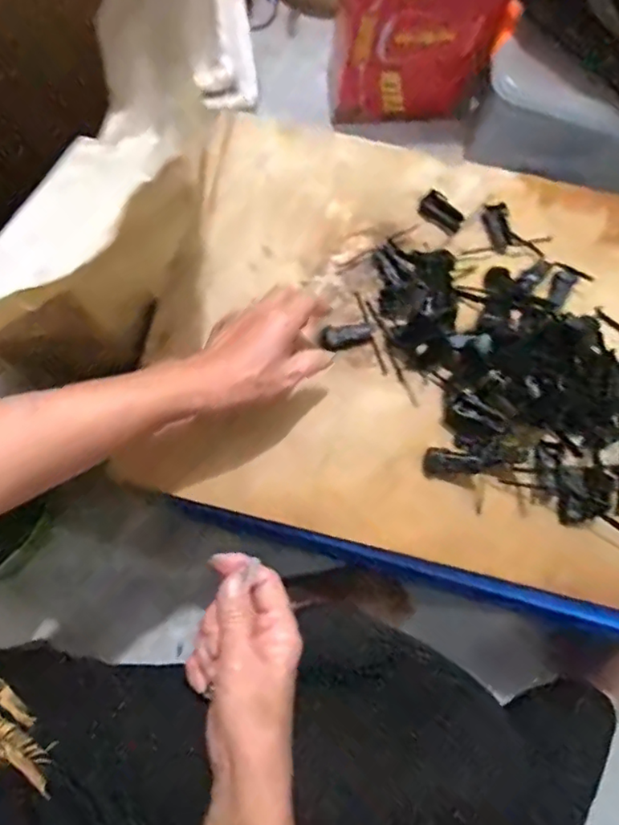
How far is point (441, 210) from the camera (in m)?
0.551
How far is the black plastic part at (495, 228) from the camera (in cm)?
55.9
